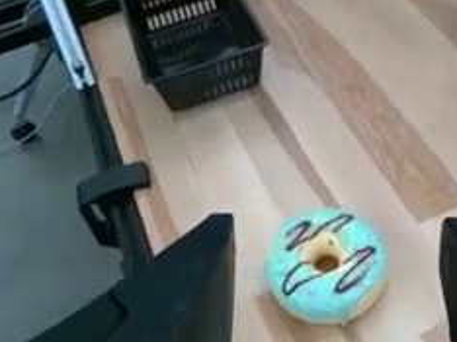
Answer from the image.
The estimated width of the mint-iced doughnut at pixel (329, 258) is 3.1 in.
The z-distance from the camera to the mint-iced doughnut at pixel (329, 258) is 16.8 in.
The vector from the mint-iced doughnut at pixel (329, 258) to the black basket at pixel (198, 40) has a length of 12.1 in.
